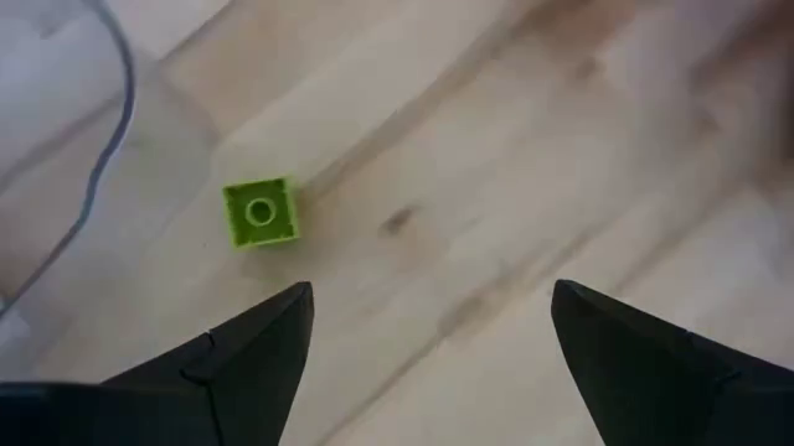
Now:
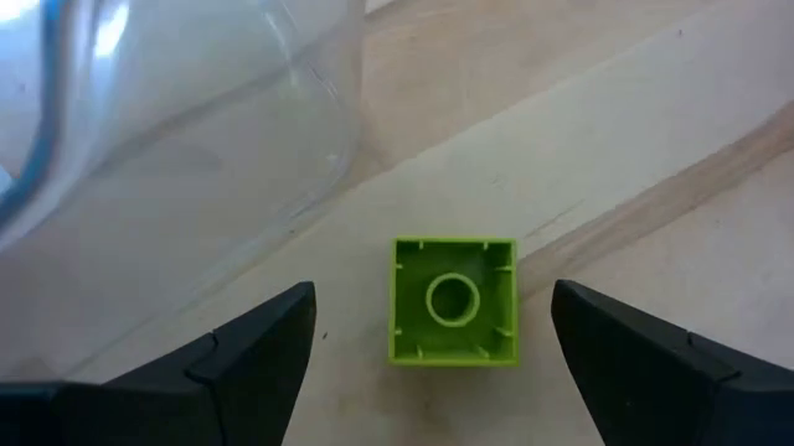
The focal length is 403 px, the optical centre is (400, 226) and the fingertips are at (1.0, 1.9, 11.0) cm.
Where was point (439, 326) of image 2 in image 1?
[255, 226]
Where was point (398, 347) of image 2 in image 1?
[238, 241]
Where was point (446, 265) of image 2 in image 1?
[254, 195]
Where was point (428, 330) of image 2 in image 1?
[252, 229]
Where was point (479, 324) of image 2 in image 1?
[278, 222]
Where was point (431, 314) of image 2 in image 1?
[250, 221]
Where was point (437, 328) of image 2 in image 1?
[256, 228]
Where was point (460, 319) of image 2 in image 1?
[267, 221]
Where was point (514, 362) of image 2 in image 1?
[299, 237]
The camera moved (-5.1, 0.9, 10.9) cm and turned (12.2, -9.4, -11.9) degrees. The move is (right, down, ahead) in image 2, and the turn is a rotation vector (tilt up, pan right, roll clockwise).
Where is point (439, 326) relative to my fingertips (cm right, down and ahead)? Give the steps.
Match in image 1: (255, 226)
Lens distortion: small
Without the rotation = (255, 226) rotated by (-12.2, 9.4, 11.9) degrees = (319, 288)
Parallax in x = 319 - 439 = -120 px
Pixels from centre = 319 - 400 = -81 px
Depth = (focal length * move right - pixels from centre * move ahead) / parallax = (403 * (-5.1) - (-81) * 10.9) / (-120) = (-2055.3 - (-882.9)) / (-120) = -1172.4 / (-120) = 9.8 cm
Right of the camera = (x - centre x) * depth / focal length = (439 - 400) * 9.8 / 403 = 0.9 cm
Down from the camera = (y - centre y) * depth / focal length = (326 - 226) * 9.8 / 403 = 2.4 cm
From the fingertips = (right, down, depth) - fingertips = (0.9, 2.4, 9.8) - (1.0, 1.9, 11.0) = (-0.1, 0.5, -1.2) cm
Would the fingertips close on that exact spot? yes
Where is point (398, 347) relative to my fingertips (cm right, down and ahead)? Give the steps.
Match in image 1: (238, 241)
Lens distortion: small
Without the rotation = (238, 241) rotated by (-12.2, 9.4, 11.9) degrees = (299, 299)
Parallax in x = 299 - 398 = -99 px
Pixels from centre = 299 - 400 = -101 px
Depth = (focal length * move right - pixels from centre * move ahead) / parallax = (403 * (-5.1) - (-101) * 10.9) / (-99) = (-2055.3 - (-1100.9)) / (-99) = -954.4 / (-99) = 9.6 cm
Right of the camera = (x - centre x) * depth / focal length = (398 - 400) * 9.6 / 403 = 0.0 cm
Down from the camera = (y - centre y) * depth / focal length = (347 - 226) * 9.6 / 403 = 2.9 cm
From the fingertips = (right, down, depth) - fingertips = (0.0, 2.9, 9.6) - (1.0, 1.9, 11.0) = (-1.0, 1.0, -1.4) cm
Would the fingertips close on that exact spot? yes
